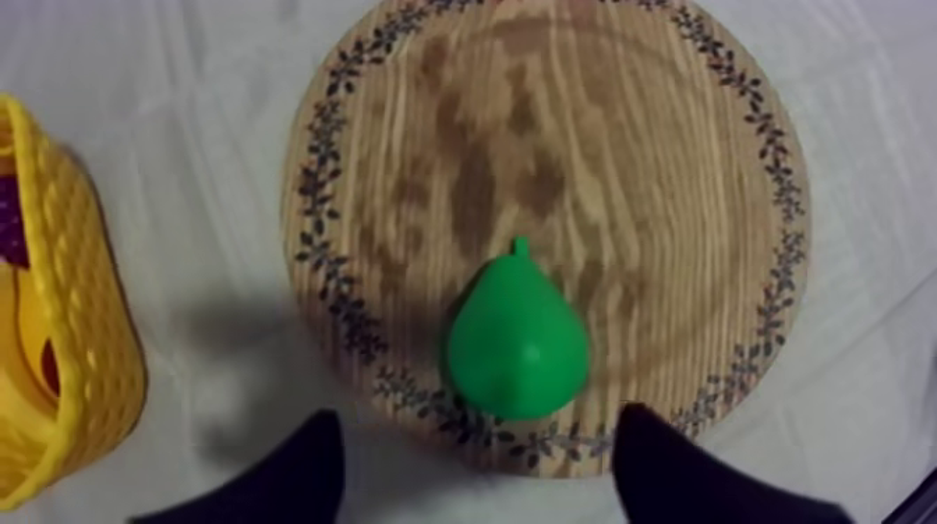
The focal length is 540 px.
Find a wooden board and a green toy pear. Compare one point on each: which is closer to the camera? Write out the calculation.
Wooden board: pixel (570, 123), depth ≈ 31.0 cm
Green toy pear: pixel (519, 337), depth ≈ 24.6 cm
Depths: 24.6 < 31.0
Answer: green toy pear
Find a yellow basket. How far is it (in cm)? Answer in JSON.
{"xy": [60, 436], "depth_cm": 17.5}
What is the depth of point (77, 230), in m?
0.247
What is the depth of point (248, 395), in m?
0.301
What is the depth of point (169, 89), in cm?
31.7
